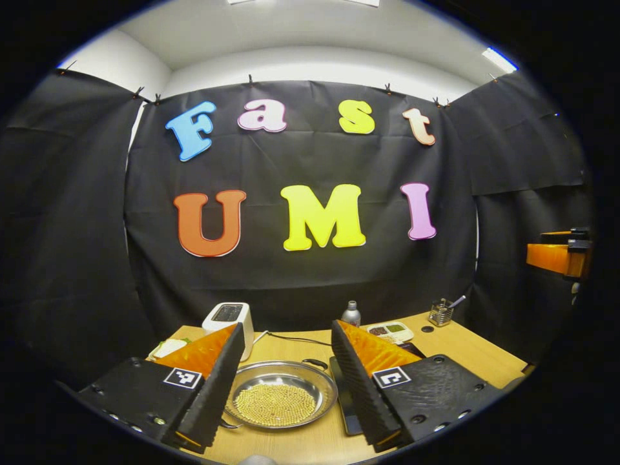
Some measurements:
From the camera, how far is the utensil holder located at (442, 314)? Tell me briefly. Depth: 60.1 centimetres.
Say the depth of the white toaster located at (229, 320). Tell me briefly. About 49.8 centimetres.
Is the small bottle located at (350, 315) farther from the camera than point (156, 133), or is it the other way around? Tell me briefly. Point (156, 133) is deeper.
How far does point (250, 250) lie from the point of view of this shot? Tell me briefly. Roughly 76.8 centimetres.
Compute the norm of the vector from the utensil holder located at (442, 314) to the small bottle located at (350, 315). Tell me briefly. I get 38.6 centimetres.
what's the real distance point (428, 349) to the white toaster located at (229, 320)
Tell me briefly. Approximately 61.3 centimetres.
